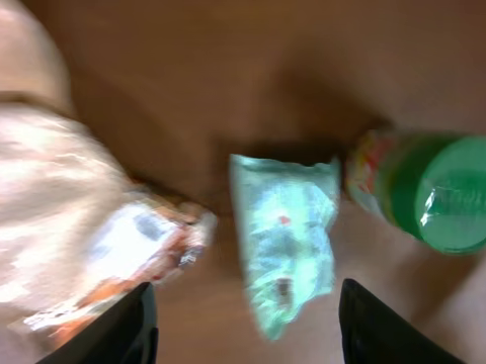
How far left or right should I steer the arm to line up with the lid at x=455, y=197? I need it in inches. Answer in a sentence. In the left-right direction, the lid at x=455, y=197 is displaced from the claw by 4.4 inches to the right.
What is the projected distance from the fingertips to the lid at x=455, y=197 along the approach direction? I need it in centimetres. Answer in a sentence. The approach-axis offset between the TCP and the lid at x=455, y=197 is 8.3 centimetres.
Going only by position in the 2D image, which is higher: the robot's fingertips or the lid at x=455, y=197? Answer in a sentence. In the 2D image, the lid at x=455, y=197 appears higher than the robot's fingertips.
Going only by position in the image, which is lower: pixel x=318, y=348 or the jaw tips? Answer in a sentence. Pixel x=318, y=348 is lower in the image.
